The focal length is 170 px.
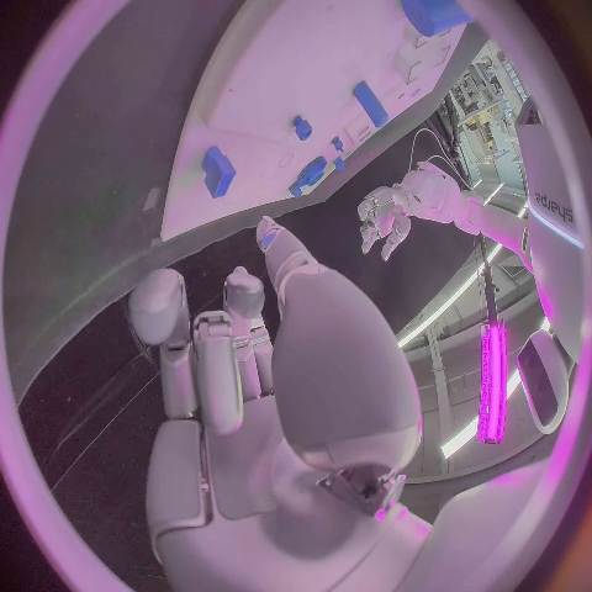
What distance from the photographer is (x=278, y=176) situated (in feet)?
0.74

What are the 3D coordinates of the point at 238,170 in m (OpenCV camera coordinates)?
(-0.052, -0.101, 0.146)

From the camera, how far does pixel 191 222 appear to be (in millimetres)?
161

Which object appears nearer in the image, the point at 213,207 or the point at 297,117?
the point at 297,117

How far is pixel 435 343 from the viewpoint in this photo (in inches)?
77.06

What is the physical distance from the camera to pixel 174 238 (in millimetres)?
167

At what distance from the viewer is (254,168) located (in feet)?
0.54

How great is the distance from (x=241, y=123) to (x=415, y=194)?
369mm

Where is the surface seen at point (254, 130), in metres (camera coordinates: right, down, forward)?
(-0.025, -0.094, 0.095)

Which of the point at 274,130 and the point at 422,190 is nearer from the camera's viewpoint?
the point at 274,130

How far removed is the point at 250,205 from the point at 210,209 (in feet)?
0.32

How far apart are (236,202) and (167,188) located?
0.12 m

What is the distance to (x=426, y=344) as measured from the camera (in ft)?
7.11

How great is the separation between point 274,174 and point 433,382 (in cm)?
305.7

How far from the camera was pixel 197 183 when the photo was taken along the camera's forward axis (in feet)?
0.39

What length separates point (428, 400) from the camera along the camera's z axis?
73.39 inches

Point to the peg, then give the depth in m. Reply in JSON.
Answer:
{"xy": [218, 170], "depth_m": 0.096}

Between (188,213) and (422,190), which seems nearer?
(188,213)
